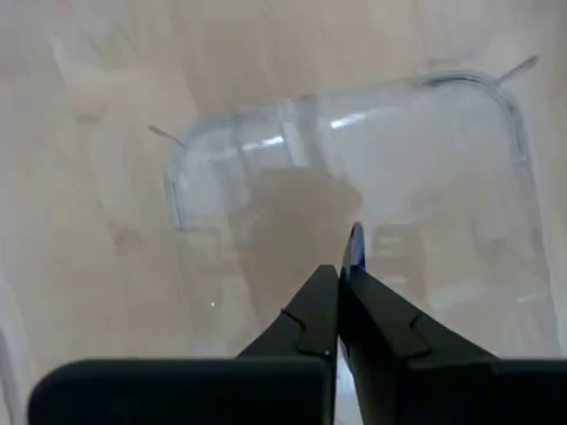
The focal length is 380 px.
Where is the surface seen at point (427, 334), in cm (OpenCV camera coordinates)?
(2.5, 2.1, 6.4)

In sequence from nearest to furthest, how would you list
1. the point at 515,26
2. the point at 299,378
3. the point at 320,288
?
the point at 299,378, the point at 320,288, the point at 515,26

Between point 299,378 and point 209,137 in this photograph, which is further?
point 209,137

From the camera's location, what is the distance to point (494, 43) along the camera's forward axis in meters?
0.15

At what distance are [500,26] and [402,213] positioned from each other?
0.09 m

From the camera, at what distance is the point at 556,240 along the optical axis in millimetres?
152

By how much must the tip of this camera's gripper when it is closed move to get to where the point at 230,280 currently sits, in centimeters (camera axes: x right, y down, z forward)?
(-3.6, 0.8, 4.5)

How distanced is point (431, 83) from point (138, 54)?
0.12 metres

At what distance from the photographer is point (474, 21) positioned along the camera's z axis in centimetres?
15.0

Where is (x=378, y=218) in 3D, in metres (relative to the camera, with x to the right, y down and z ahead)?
(0.039, 0.003, 0.152)

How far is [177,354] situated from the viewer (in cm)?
15.4

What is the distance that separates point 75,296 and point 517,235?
0.18m

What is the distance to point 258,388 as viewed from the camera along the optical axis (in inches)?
1.38

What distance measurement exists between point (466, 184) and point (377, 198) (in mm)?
37

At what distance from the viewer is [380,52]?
0.15 metres

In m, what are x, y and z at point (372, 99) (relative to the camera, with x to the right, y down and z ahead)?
(0.036, -0.045, 0.151)

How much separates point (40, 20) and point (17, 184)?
0.211ft

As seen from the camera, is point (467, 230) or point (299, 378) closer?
point (299, 378)

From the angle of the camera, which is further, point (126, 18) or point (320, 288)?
point (126, 18)

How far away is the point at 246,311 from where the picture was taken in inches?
6.04

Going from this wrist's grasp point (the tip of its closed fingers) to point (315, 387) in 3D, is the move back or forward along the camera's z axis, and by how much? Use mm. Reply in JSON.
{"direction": "back", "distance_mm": 74}

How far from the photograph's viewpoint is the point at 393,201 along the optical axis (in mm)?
152

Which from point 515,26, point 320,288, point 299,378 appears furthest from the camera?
point 515,26

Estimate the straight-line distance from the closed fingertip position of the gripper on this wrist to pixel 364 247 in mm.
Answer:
47

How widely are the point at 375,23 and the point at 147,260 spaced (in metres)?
0.13

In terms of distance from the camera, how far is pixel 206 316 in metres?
0.15

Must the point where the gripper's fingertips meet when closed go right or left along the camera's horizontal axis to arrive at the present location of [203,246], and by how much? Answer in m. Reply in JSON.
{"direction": "left", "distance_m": 0.047}
